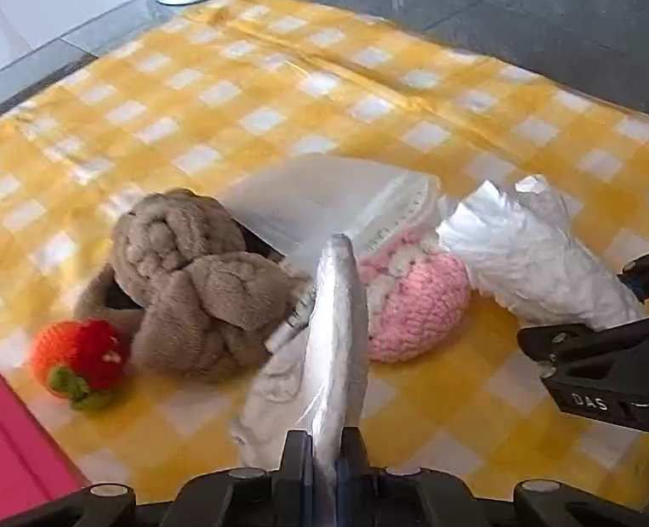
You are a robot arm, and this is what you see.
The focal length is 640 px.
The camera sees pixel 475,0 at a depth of 59.1 inches.
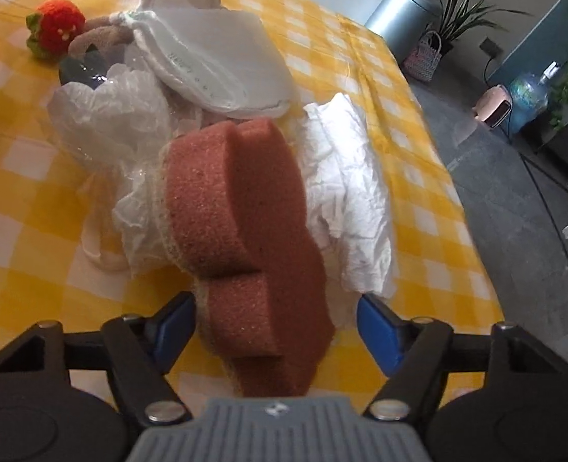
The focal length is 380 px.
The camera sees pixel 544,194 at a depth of 73.5 inches.
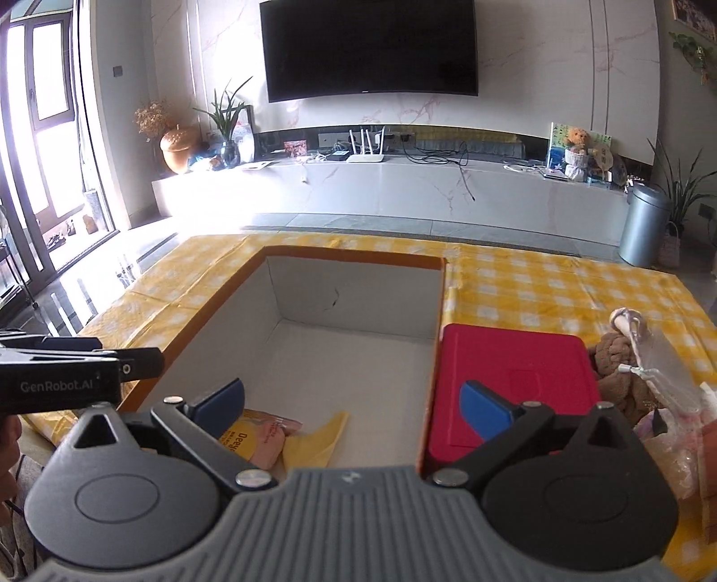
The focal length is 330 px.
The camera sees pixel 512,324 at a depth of 16.0 inches.
